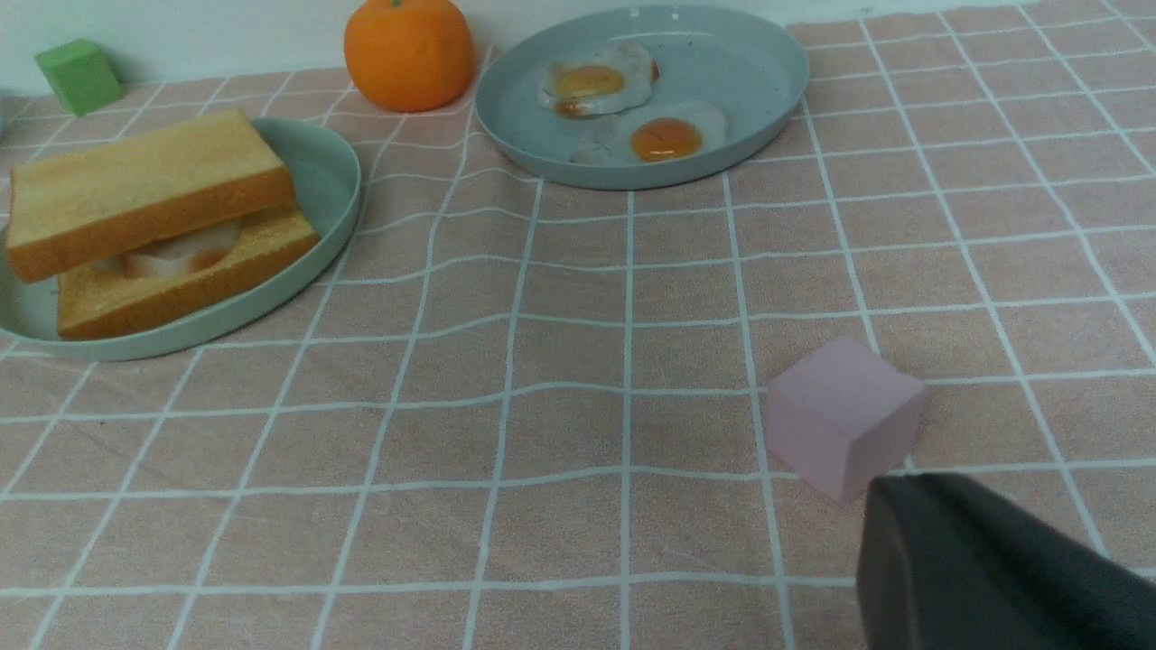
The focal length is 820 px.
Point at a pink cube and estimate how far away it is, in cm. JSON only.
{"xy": [844, 411], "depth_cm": 25.1}
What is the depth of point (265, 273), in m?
0.385
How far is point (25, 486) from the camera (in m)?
0.318
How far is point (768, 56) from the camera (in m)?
0.486
